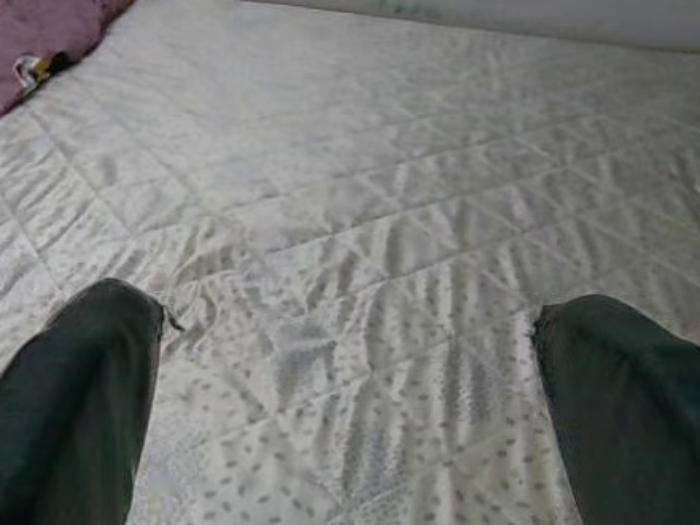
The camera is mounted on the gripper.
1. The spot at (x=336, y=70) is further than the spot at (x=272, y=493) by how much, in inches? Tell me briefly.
Looks like 24.3 inches.
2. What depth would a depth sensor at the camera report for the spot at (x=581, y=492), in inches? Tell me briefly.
The camera is 3.6 inches from the spot at (x=581, y=492).
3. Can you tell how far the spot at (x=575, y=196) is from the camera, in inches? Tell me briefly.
31.7 inches from the camera.
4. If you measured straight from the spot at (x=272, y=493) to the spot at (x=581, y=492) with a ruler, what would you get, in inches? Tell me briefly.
My estimate is 14.9 inches.
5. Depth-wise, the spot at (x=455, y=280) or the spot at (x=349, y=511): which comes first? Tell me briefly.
The spot at (x=349, y=511) is the nearer one.
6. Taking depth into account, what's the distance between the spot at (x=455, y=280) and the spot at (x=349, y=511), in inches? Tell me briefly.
About 11.1 inches.
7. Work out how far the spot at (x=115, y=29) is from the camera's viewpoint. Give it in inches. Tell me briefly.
44.6 inches from the camera.
